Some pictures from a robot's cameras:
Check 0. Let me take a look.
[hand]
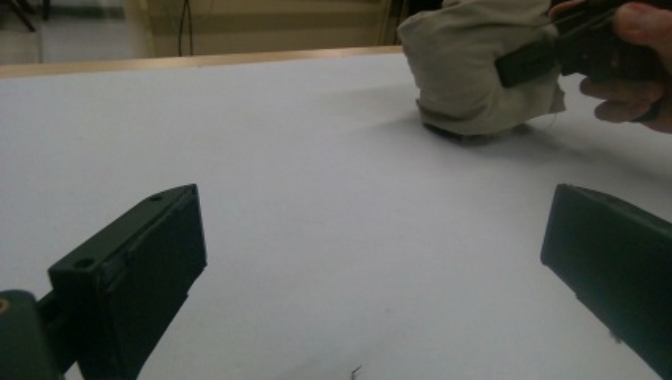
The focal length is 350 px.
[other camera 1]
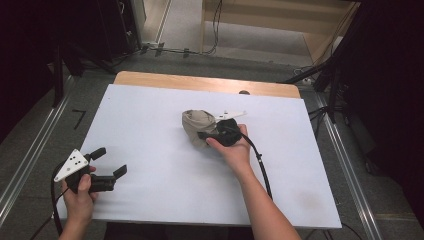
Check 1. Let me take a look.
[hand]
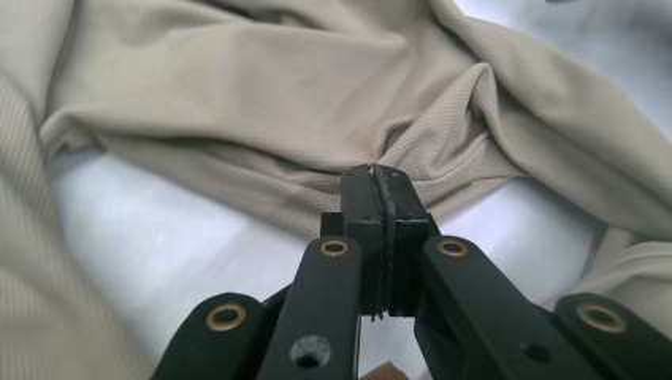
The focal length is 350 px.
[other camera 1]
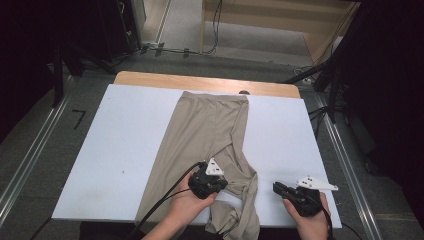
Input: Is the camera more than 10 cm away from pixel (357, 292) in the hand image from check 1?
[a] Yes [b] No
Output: b
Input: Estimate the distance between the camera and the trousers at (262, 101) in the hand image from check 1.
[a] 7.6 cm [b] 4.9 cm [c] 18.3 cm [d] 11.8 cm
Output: d
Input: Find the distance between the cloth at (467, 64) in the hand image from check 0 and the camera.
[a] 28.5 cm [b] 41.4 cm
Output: a
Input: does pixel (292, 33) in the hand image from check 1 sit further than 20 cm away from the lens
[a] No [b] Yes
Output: a
